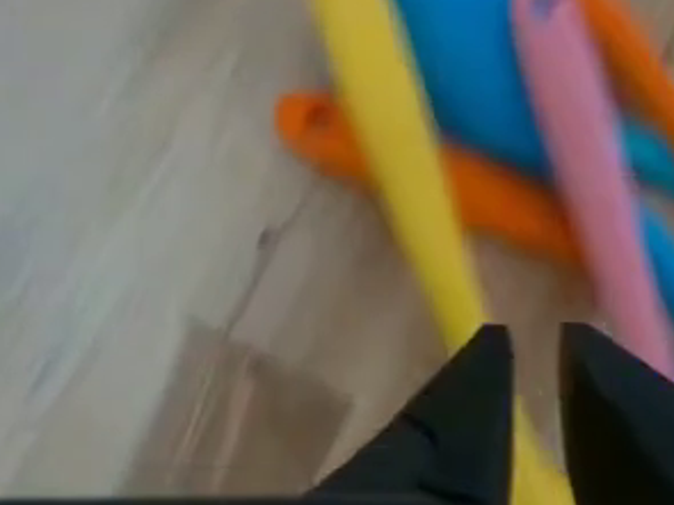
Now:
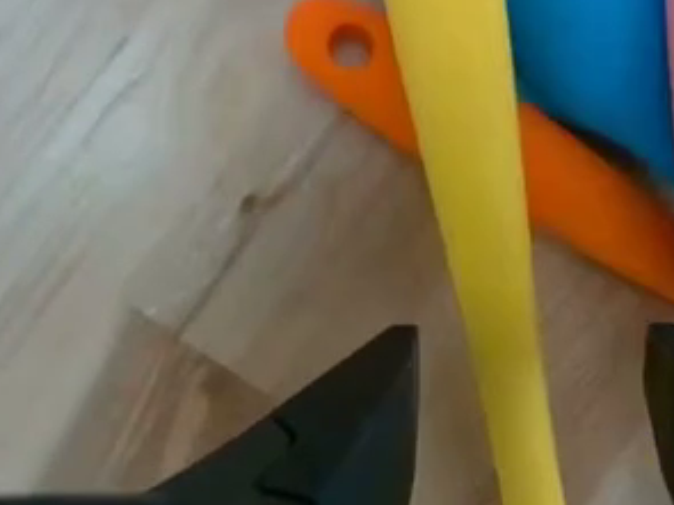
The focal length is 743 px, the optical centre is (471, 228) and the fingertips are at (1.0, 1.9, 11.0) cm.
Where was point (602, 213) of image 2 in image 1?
[509, 210]
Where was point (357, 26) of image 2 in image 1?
[322, 107]
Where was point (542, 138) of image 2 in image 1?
[460, 164]
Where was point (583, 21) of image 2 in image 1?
[477, 79]
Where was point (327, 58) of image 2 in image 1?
[305, 131]
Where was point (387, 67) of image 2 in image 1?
[346, 133]
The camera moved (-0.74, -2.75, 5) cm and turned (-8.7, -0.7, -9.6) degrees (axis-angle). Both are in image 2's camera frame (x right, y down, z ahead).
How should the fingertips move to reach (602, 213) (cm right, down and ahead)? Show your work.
In image 1: (509, 210)
Lens distortion: small
Corrected for the turn = (509, 210) rotated by (8.7, 0.7, 9.6) degrees = (531, 104)
Shift in y = 104 - 213 = -109 px
Pixels from centre = 104 - 228 = -124 px
Depth = (focal length × move down - pixels from centre × move ahead) / shift = (743 × (-2.75) - (-124) × 5) / (-109) = (-2043.25 - (-620)) / (-109) = -1423.25 / (-109) = 13.1 cm
Right of the camera = (x - centre x) × depth / focal length = (602 - 471) × 13.1 / 743 = 2.3 cm
Down from the camera = (y - centre y) × depth / focal length = (213 - 228) × 13.1 / 743 = -0.3 cm
Offset = (right, down, depth) - fingertips = (2.3, -0.3, 13.1) - (1.0, 1.9, 11.0) = (1.3, -2.2, 2.1) cm
Between the fingers? no
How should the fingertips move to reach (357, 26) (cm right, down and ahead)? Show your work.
In image 1: (322, 107)
Lens distortion: small
Corrected for the turn = (322, 107) rotated by (8.7, 0.7, 9.6) degrees = (358, -35)
Shift in y = -35 - 26 = -61 px
Pixels from centre = -35 - 228 = -263 px
Depth = (focal length × move down - pixels from centre × move ahead) / shift = (743 × (-2.75) - (-263) × 5) / (-61) = (-2043.25 - (-1315)) / (-61) = -728.25 / (-61) = 11.9 cm
Right of the camera = (x - centre x) × depth / focal length = (357 - 471) × 11.9 / 743 = -1.8 cm
Down from the camera = (y - centre y) × depth / focal length = (26 - 228) × 11.9 / 743 = -3.2 cm
Offset = (right, down, depth) - fingertips = (-1.8, -3.2, 11.9) - (1.0, 1.9, 11.0) = (-2.8, -5.1, 0.9) cm
Between the fingers? no
